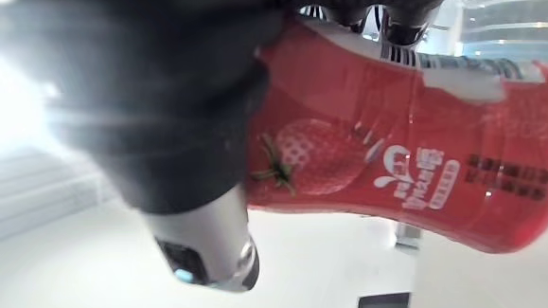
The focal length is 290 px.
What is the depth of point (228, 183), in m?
0.07
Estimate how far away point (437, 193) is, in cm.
8.0
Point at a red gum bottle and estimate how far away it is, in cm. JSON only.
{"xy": [452, 147], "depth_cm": 7.7}
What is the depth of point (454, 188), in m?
0.08
